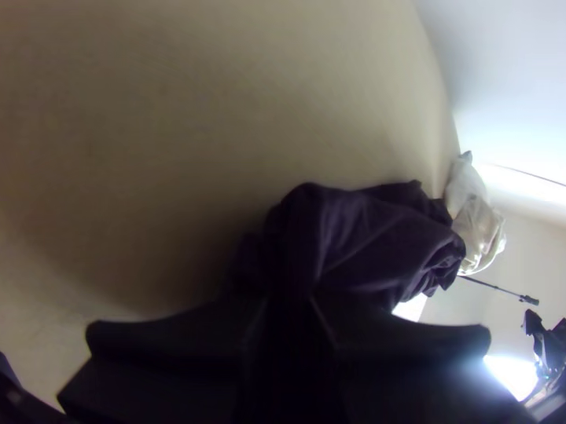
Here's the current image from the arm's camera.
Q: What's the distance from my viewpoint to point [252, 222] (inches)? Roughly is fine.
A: 5
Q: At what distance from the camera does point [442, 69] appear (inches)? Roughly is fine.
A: 20
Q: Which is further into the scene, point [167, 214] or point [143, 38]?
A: point [167, 214]
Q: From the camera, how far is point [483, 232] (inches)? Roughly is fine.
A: 20
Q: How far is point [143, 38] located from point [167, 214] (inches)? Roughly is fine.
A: 3
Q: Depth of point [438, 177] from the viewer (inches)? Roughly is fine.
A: 18
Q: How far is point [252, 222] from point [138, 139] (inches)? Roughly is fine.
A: 3
